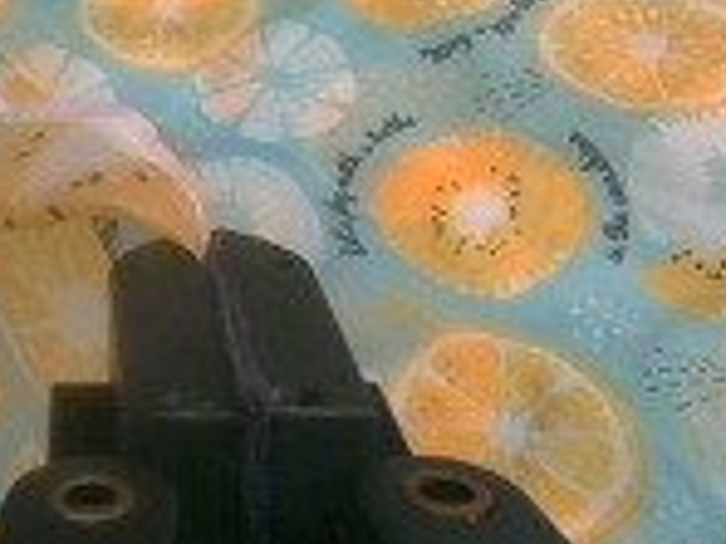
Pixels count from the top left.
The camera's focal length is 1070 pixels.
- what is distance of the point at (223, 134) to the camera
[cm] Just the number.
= 27.3
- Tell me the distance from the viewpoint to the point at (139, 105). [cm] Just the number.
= 27.8
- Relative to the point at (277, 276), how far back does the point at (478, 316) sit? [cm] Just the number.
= 13.0
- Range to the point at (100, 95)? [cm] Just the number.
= 27.8
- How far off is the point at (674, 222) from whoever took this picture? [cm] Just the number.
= 26.0
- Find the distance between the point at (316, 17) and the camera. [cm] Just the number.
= 29.6
